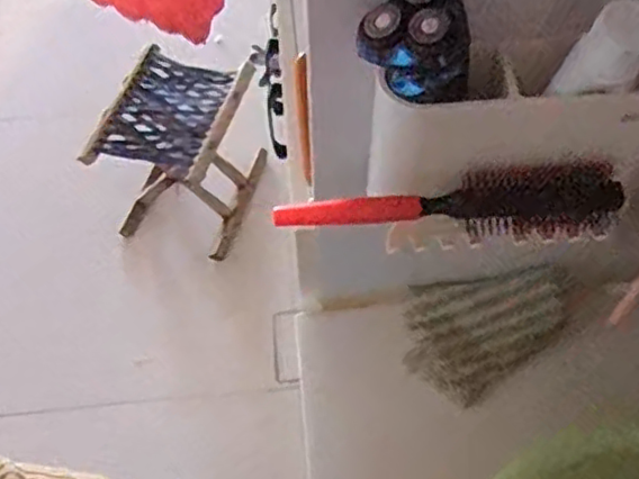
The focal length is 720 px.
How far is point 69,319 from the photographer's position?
5.487 feet

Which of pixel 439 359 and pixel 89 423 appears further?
pixel 89 423

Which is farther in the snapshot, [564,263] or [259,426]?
[259,426]

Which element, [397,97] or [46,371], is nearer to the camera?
[397,97]

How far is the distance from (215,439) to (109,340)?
0.33 metres

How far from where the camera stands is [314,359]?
665 millimetres

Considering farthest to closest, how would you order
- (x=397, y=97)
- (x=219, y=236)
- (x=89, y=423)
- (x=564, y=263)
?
(x=219, y=236), (x=89, y=423), (x=564, y=263), (x=397, y=97)

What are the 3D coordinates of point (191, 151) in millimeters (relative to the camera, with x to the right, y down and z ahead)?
(-262, -181, 1490)

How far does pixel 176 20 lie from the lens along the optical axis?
295 millimetres

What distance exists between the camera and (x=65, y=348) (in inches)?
63.69

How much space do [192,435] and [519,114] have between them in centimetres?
127.0

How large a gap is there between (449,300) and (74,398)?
3.590 ft

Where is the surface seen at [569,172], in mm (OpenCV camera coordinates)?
(151, -40, 431)

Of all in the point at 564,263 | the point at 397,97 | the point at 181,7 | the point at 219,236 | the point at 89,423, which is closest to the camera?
the point at 181,7

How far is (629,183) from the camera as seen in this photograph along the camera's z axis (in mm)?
433

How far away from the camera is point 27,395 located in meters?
1.55

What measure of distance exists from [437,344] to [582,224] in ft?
0.80

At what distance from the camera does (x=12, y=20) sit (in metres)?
2.10

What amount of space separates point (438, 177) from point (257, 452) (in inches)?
47.37

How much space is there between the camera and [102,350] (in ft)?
5.24

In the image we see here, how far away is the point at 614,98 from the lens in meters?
0.40

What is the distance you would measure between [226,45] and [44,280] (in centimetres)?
82.0

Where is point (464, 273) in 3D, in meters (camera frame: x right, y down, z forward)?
(0.133, 0.031, 0.658)
